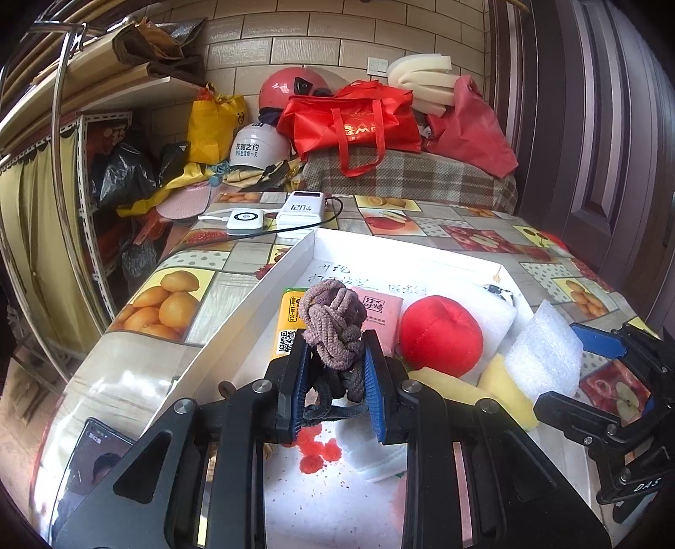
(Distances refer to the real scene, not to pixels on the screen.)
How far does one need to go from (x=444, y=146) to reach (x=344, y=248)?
0.657 m

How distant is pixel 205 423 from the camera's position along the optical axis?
64 millimetres

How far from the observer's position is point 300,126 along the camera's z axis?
0.631m

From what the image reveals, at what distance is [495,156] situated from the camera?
25.08 inches

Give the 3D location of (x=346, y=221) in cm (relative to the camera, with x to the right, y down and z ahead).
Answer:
(2.3, -10.2, 47.3)

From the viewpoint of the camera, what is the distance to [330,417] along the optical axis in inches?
4.03

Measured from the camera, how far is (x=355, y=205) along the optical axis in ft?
1.845

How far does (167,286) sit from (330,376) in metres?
0.231

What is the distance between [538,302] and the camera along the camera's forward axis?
11.26 inches

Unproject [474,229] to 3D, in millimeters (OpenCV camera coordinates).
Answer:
(311, -104, 509)

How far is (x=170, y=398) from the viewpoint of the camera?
0.108 m

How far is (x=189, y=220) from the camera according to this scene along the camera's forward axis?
2.215 feet

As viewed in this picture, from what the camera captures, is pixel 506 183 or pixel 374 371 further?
pixel 506 183

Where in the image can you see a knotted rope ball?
[333,321]

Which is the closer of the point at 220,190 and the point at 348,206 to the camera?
the point at 348,206

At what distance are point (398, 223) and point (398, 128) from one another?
350 mm

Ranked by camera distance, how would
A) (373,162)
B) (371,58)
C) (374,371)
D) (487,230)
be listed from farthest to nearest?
(371,58) > (373,162) > (487,230) > (374,371)

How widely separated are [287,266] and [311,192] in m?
0.283
